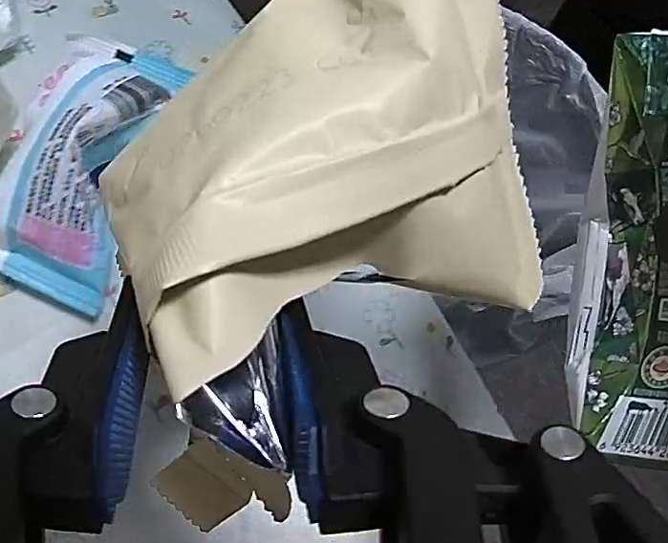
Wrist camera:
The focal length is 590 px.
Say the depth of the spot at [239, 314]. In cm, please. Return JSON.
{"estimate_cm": 9.1}

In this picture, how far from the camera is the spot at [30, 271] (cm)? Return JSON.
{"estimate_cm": 22.3}

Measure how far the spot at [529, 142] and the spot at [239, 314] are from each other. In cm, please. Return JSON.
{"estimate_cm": 47.3}

